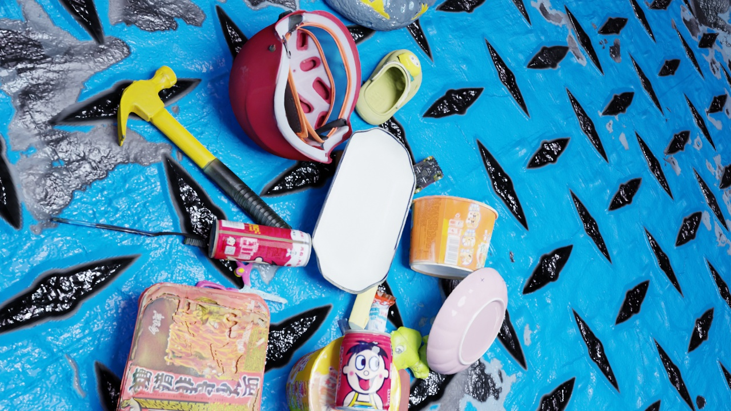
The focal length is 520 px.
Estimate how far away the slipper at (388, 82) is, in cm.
96.2
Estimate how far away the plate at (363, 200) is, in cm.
82.4
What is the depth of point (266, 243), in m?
0.701
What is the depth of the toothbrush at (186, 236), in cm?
68.1
